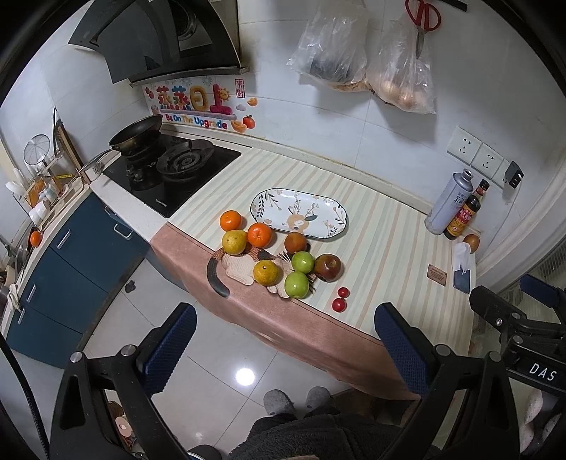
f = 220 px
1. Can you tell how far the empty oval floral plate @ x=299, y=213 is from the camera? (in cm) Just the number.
63.9
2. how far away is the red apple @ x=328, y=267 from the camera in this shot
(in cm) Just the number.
48.9
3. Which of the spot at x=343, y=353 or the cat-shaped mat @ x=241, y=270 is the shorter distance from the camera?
spot at x=343, y=353
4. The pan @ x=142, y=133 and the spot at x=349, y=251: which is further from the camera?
pan @ x=142, y=133
